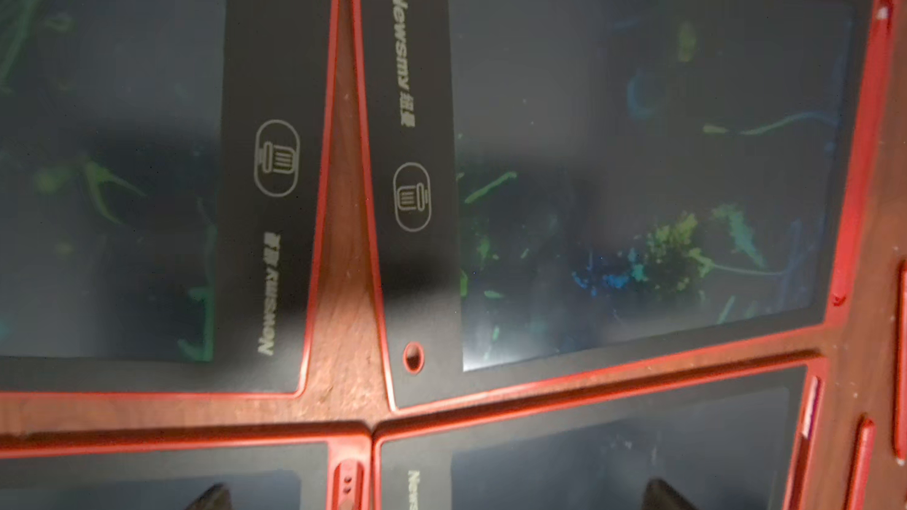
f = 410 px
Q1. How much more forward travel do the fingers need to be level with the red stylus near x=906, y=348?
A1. 11 cm along the approach axis.

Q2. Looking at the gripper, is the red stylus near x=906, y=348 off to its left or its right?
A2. Pretty sure it's right.

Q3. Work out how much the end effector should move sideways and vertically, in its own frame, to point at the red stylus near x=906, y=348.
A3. Go 24 cm right and 5 cm down.

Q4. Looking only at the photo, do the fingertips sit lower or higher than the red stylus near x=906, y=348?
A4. In the photo, the fingertips appear lower than the red stylus near x=906, y=348.

